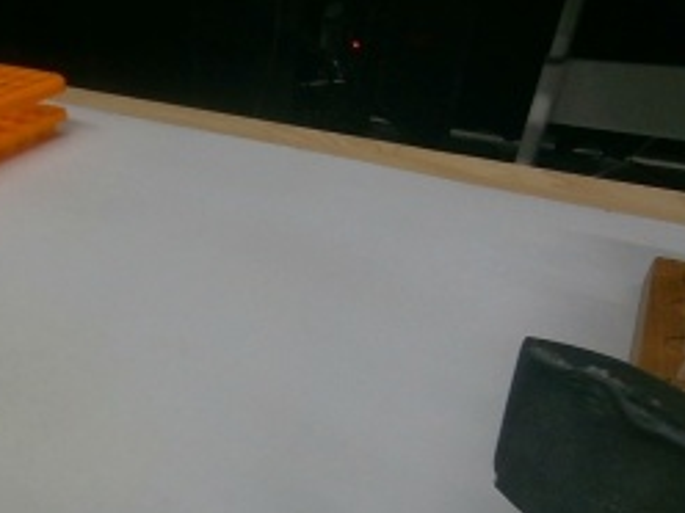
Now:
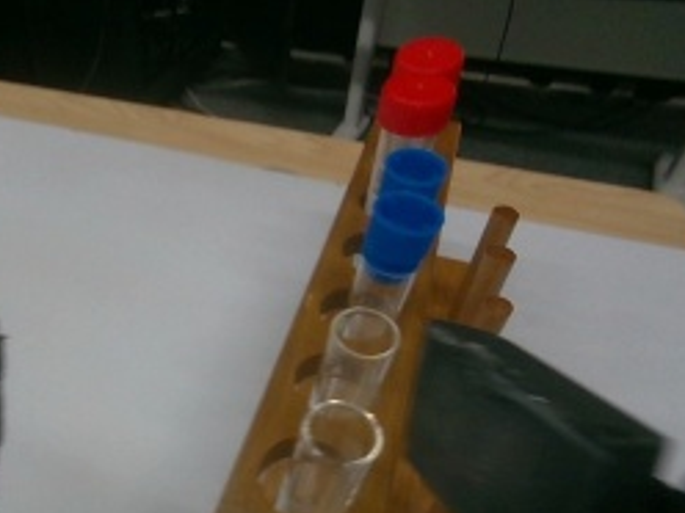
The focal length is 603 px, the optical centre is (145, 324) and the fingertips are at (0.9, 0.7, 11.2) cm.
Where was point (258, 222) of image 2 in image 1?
[525, 241]
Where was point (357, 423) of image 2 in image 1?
out of view
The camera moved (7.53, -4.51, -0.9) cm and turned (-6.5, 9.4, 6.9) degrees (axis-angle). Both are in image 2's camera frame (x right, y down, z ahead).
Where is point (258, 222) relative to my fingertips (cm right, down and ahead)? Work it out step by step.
Match in image 1: (525, 241)
Lens distortion: small
Corrected for the turn = (525, 241) rotated by (6.5, -9.4, -6.9) degrees = (391, 143)
Disparity in x = 391 − 258 = 133 px
Pixels from centre = 391 − 145 = 246 px
Depth = (focal length × move right − pixels from centre × move ahead) / disparity = (603 × 7.53 − 246 × (-0.9)) / 133 = (4540.59 − (-221.4)) / 133 = 4761.99 / 133 = 35.8 cm
Right of the camera = (x − centre x) × depth / focal length = (258 − 145) × 35.8 / 603 = 6.7 cm
Down from the camera = (y − centre y) × depth / focal length = (222 − 324) × 35.8 / 603 = -6.1 cm
From the fingertips = (right, down, depth) − fingertips = (6.7, -6.1, 35.8) − (0.9, 0.7, 11.2) = (5.8, -6.8, 24.6) cm
Between the fingers? no
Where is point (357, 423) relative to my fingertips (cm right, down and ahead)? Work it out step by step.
Match in image 1: out of view, so can't triangulate
Estimated depth ≈ 12.5 cm
Right of the camera = (x − centre x) × depth / focal length = (357 − 145) × 12.5 / 603 = 4.4 cm
Down from the camera = (y − centre y) × depth / focal length = (423 − 324) × 12.5 / 603 = 2.1 cm
From the fingertips = (right, down, depth) − fingertips = (4.4, 2.1, 12.5) − (0.9, 0.7, 11.2) = (3.5, 1.4, 1.3) cm
Between the fingers? maybe
